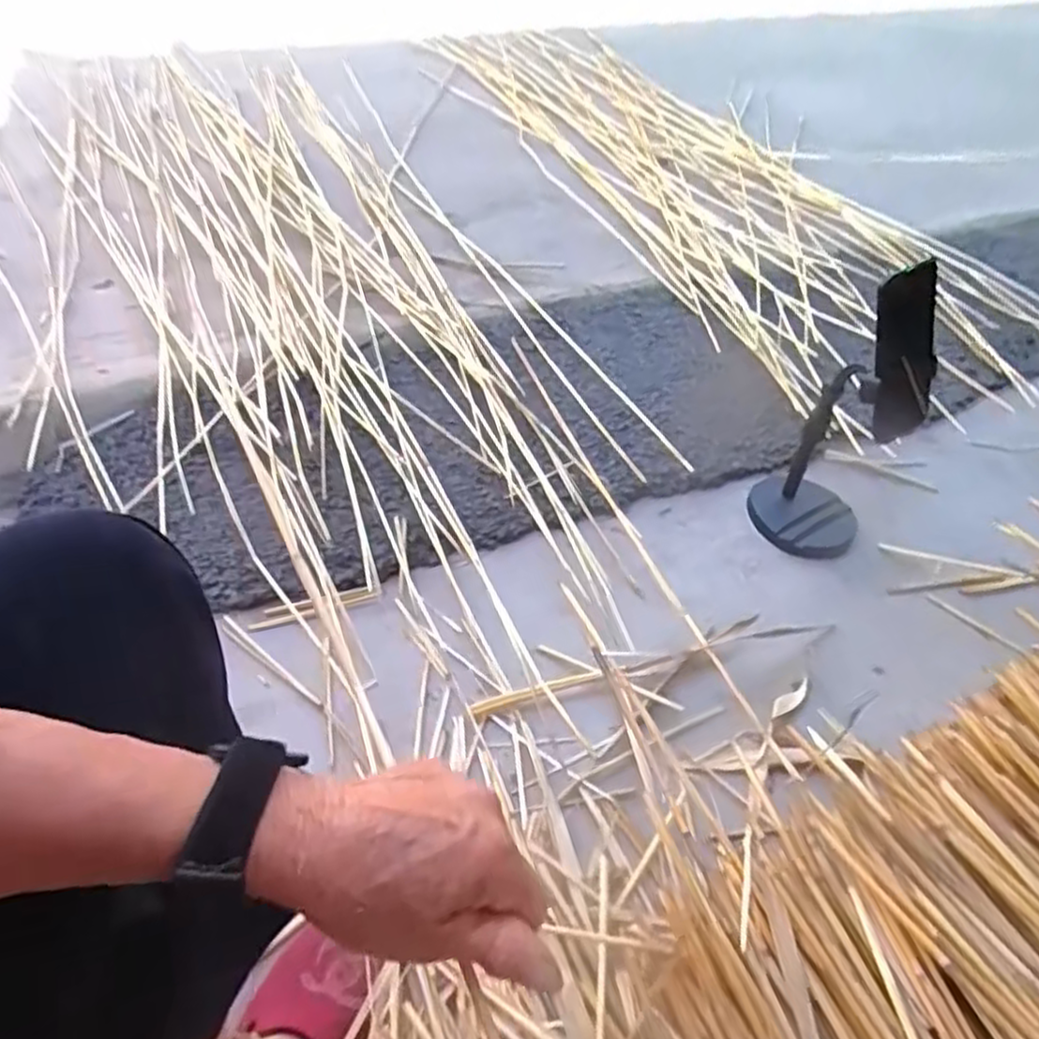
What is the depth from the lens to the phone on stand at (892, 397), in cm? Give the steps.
Edge pixels: (936, 259), (761, 534)
Actual size across the view ≈ 35.3 cm
Size in the image = √((936 - 761)² + (534 - 259)²) = 326 px
Focal length ≈ 740 px
Depth = focal length × actual size / size in the image = 740 × 35.3 / 326 = 80.1 cm
